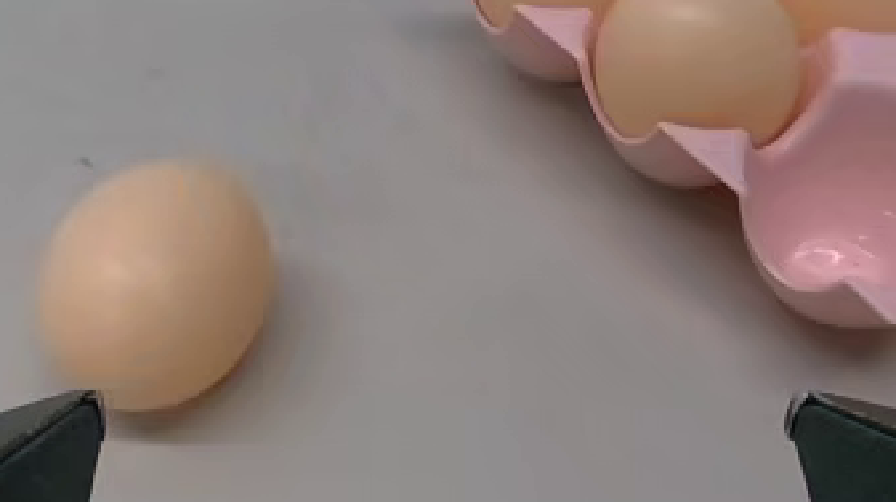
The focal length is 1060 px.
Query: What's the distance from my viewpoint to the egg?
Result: 17.1 centimeters.
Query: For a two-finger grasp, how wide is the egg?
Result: 4.0 centimeters.
